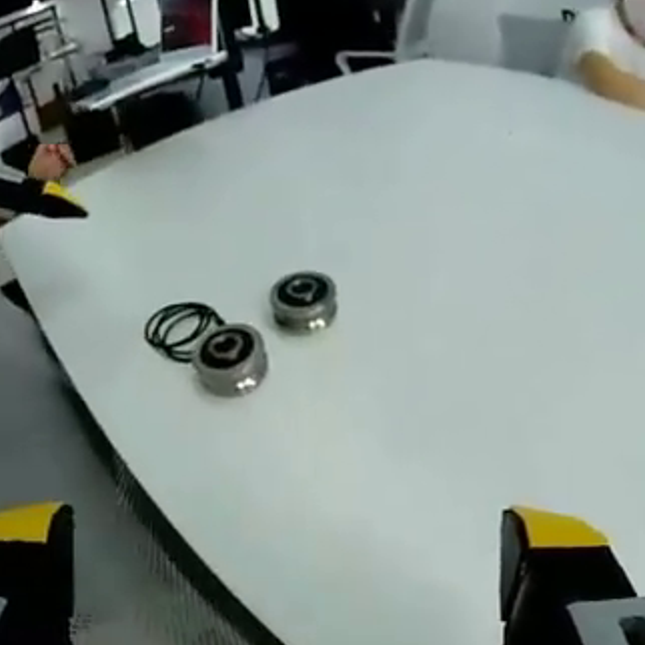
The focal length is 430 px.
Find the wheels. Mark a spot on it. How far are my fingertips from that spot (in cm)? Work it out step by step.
Where the fingertips would meet: pixel (301, 497), depth ≈ 12.5 cm
Wheels: pixel (229, 359), depth ≈ 22.6 cm
Forward = object depth − fingertip depth = 22.6 − 12.5 = 10.1 cm
Right of the fingertips ≈ -3.6 cm
Down from the fingertips ≈ -3.2 cm
Straight-line distance = √(forward² + right² + down²) = √(10.1² + (-3.6)² + (-3.2)²) = 11.2 cm
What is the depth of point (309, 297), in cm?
25.7
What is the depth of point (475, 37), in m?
1.989
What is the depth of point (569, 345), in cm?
21.8
